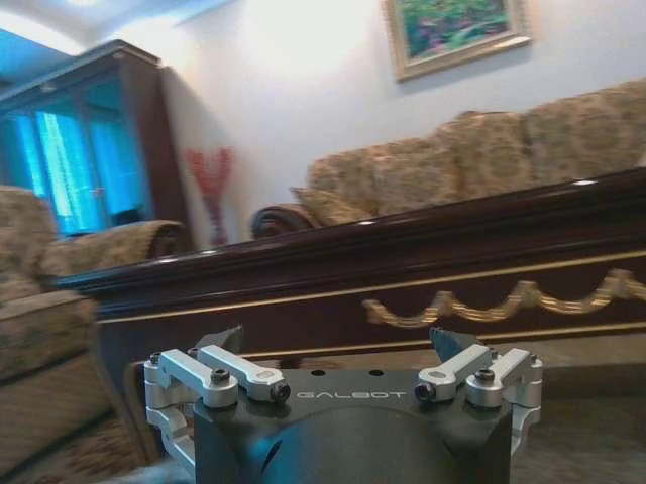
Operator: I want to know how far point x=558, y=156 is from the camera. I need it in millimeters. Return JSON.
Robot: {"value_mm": 2028}
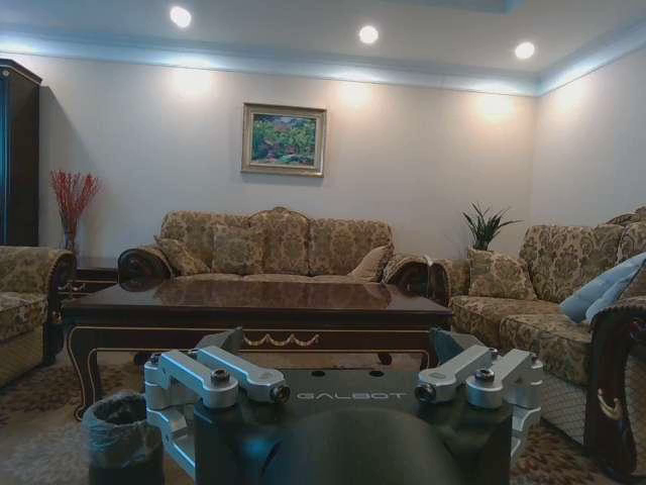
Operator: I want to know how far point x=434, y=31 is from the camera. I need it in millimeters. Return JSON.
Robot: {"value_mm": 3343}
